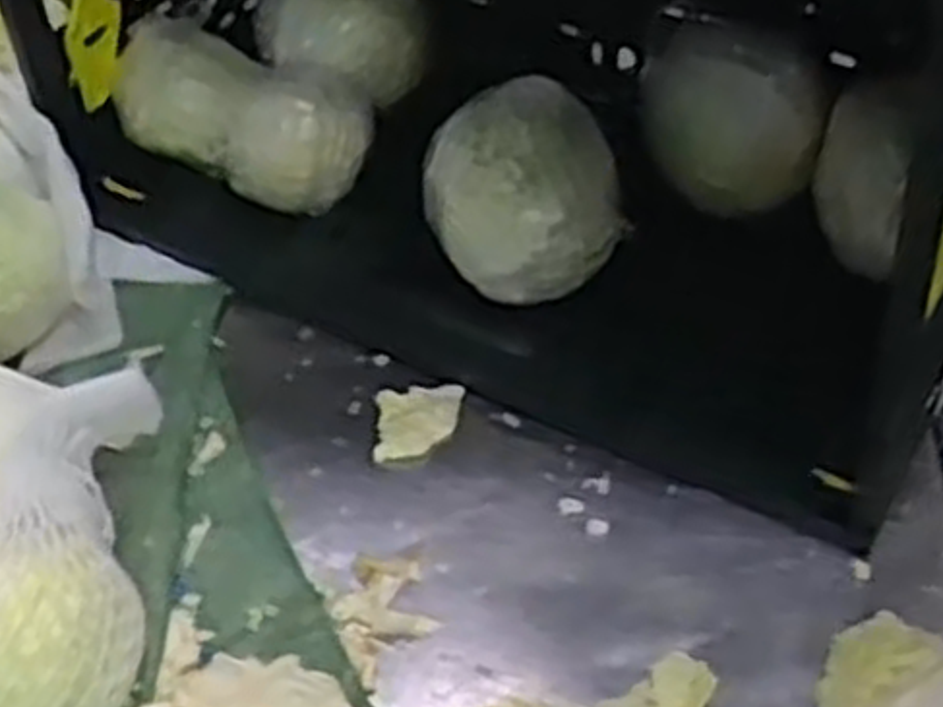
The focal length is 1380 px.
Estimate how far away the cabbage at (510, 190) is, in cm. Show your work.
Edge pixels: (523, 76), (523, 307)
Physical size ~ 14.7 cm
Apparent size = 307 - 76 = 231 px
Distance = focal length * physical size / apparent size = 1380 * 14.7 / 231 = 87.8 cm
